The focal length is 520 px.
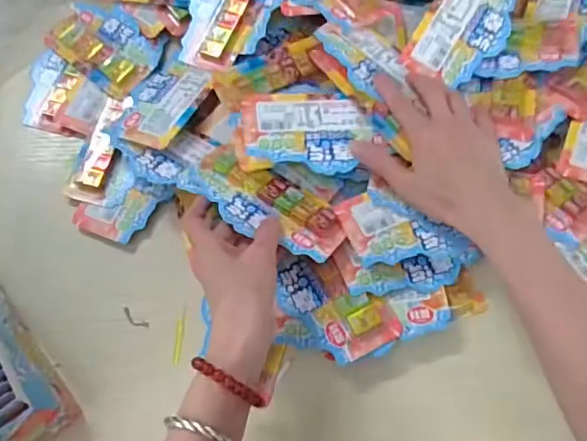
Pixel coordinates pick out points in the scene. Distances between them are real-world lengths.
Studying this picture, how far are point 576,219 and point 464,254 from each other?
0.319 feet

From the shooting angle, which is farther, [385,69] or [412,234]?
[385,69]

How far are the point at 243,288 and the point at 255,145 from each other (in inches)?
5.45

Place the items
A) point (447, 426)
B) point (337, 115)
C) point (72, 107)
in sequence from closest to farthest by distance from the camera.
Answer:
point (447, 426)
point (337, 115)
point (72, 107)

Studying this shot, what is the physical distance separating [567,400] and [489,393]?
0.305 ft

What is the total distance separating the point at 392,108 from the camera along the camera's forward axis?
45.8 centimetres

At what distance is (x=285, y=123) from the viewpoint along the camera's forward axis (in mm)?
456

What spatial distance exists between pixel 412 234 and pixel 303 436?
186 millimetres

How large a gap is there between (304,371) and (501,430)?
0.160 m

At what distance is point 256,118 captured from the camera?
1.496ft

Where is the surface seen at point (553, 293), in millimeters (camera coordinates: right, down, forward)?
(178, 50, 365)

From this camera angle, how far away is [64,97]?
0.542 meters

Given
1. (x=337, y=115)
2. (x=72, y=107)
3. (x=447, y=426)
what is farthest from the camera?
(x=72, y=107)

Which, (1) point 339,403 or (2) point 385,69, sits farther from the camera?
(2) point 385,69

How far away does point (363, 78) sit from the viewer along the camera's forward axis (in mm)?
473

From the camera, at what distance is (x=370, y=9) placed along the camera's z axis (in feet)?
1.692

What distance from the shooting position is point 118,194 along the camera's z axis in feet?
1.614

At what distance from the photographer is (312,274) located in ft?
1.489

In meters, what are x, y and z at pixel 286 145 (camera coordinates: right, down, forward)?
(-0.006, -0.064, 0.447)

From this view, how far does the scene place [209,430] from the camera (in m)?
0.328

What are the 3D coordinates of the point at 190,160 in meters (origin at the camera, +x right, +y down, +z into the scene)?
(-0.093, -0.054, 0.469)

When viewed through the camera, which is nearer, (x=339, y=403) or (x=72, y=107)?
(x=339, y=403)

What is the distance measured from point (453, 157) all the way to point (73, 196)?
0.346 meters
